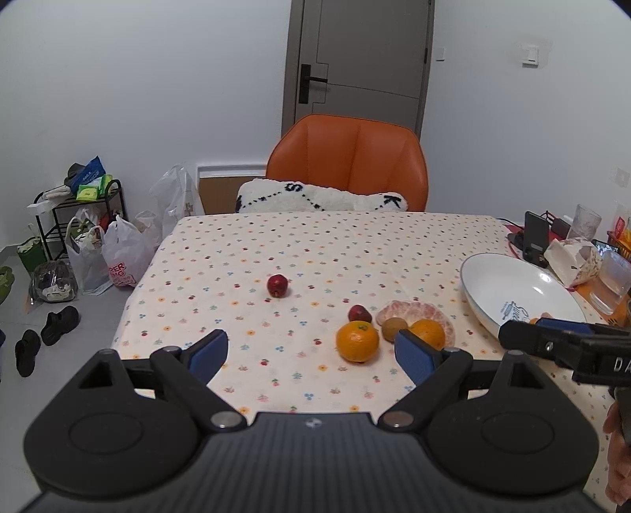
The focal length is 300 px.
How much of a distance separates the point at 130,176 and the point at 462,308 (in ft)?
6.045

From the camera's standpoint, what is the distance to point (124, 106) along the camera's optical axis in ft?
4.128

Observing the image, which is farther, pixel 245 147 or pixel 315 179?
pixel 245 147

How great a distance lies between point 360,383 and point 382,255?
23.1 centimetres

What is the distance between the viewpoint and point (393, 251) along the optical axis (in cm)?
44.2

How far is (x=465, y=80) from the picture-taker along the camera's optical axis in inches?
46.37

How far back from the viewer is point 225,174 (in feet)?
5.207

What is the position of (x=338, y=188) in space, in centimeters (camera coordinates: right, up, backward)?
(8.1, 23.4, -88.7)

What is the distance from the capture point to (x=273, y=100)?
4.805 feet

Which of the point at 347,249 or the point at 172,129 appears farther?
the point at 172,129

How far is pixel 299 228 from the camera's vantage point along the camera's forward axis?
487 millimetres

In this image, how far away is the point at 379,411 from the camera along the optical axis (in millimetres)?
216

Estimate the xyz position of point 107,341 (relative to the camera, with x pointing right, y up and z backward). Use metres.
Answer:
(-0.956, -0.360, -1.086)

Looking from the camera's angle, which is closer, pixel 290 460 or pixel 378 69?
pixel 290 460

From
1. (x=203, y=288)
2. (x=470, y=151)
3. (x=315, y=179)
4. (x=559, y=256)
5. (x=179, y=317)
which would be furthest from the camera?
(x=470, y=151)

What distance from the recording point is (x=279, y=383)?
0.236 m

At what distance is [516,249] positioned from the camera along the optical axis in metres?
0.501

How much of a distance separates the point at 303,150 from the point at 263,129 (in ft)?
2.827

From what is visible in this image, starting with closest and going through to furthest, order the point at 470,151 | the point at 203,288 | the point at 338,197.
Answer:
the point at 203,288
the point at 338,197
the point at 470,151

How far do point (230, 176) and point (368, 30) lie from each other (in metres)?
1.211

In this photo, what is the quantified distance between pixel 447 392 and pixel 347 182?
0.867m

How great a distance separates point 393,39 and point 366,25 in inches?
7.39

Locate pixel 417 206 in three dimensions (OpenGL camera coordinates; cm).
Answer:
(28.6, 15.5, -75.9)
